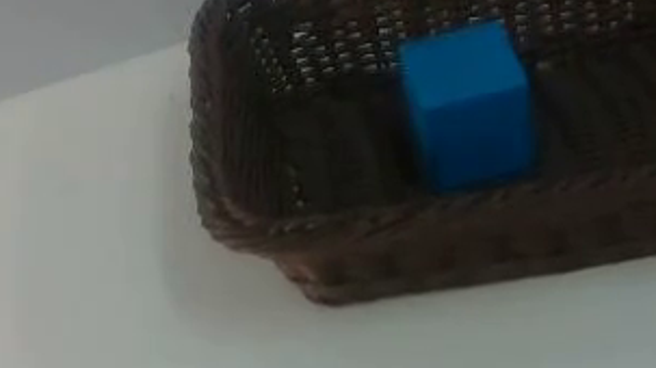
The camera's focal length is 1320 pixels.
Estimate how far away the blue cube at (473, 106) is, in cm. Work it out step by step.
True span ≈ 5.2 cm
Edges: (412, 120), (526, 95)
Apparent span = sqrt((526 - 412)^2 + (120 - 95)^2) = 117 px
Distance from the camera = focal length * true span / apparent span = 1320 * 5.2 / 117 = 58.7 cm
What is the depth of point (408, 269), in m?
0.578
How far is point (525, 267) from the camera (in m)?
0.590
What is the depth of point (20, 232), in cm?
65.5
